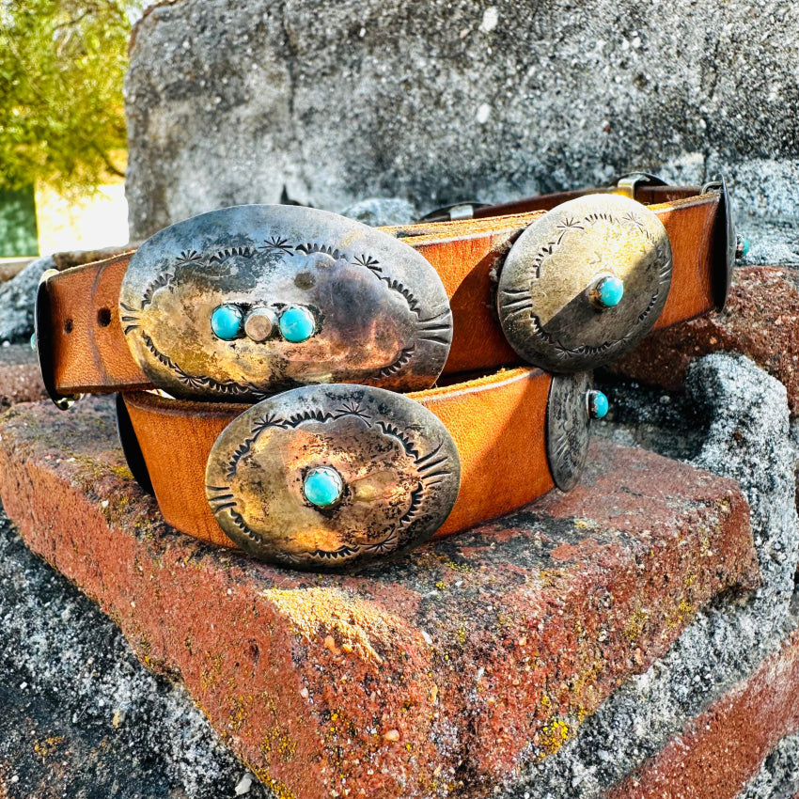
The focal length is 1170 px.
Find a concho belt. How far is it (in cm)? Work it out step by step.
Location: (374, 357)
Opposite edges: (59, 404), (727, 287)
Span in the image = √((727 − 59)² + (404 − 287)²) = 678 px
Physical span ≈ 15.4 cm
Distance from the camera = focal length × physical span / span in the image = 1170 × 15.4 / 678 = 26.6 cm
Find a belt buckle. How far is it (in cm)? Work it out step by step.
Location: (280, 306)
Opposite edges: (122, 301), (449, 312)
Span in the image = √((449 − 122)² + (312 − 301)²) = 327 px
Physical span ≈ 7.1 cm
Distance from the camera = focal length × physical span / span in the image = 1170 × 7.1 / 327 = 25.4 cm
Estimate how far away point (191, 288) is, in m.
0.251
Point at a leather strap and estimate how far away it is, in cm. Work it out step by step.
Location: (440, 242)
Opposite edges: (45, 336), (722, 242)
Span in the image = √((722 − 45)² + (336 − 242)²) = 683 px
Physical span ≈ 17.2 cm
Distance from the camera = focal length × physical span / span in the image = 1170 × 17.2 / 683 = 29.5 cm
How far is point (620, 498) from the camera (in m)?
0.307
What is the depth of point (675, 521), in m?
0.293
